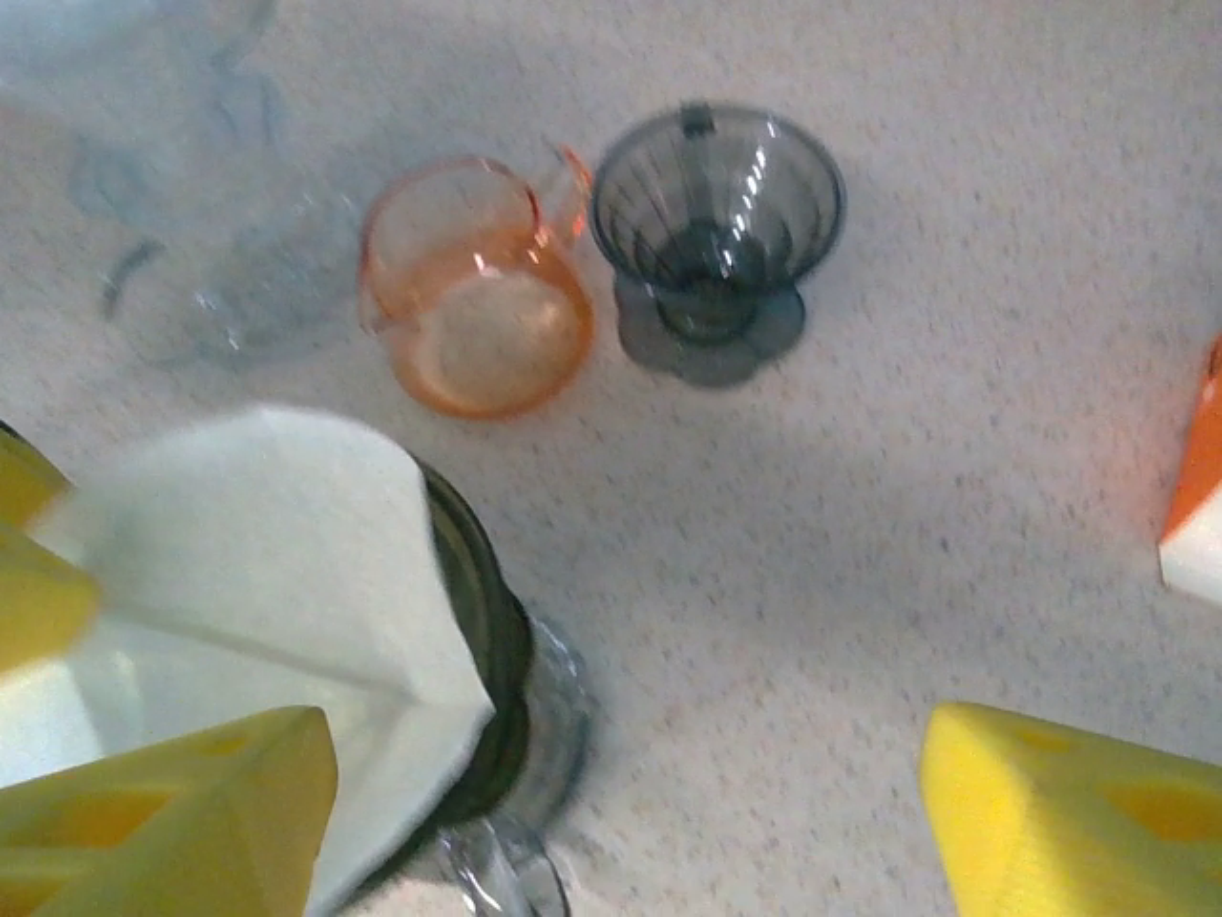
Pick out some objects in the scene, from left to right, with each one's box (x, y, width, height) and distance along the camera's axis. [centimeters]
white paper filter: [0, 407, 493, 506], 17.4 cm
clear glass pitcher: [0, 0, 357, 359], 46.2 cm
clear glass mug: [359, 147, 235, 271], 39.7 cm
dark glass bowl: [592, 101, 254, 287], 35.5 cm

